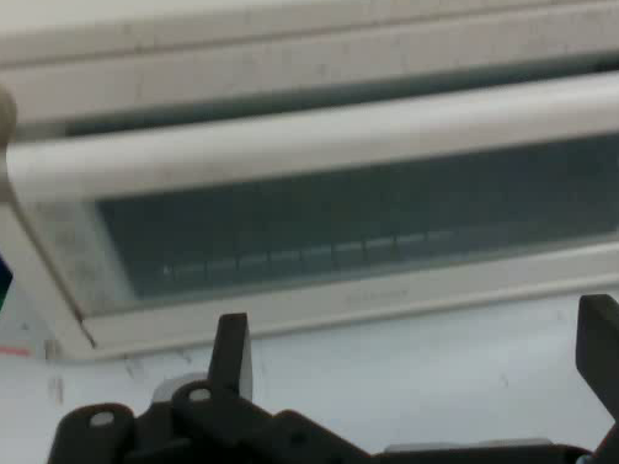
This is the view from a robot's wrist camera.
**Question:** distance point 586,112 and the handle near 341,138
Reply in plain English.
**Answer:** The handle near 341,138 lies at a distance from point 586,112 of about 10.3 cm.

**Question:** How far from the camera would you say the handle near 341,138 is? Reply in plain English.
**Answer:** Seen from the camera, the handle near 341,138 lies at a depth of 30.0 cm.

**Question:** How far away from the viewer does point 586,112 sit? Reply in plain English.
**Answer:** The distance from the camera to point 586,112 is 31.4 cm.

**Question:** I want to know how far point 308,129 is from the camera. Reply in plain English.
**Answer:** The range from the camera to point 308,129 is 29.8 cm.

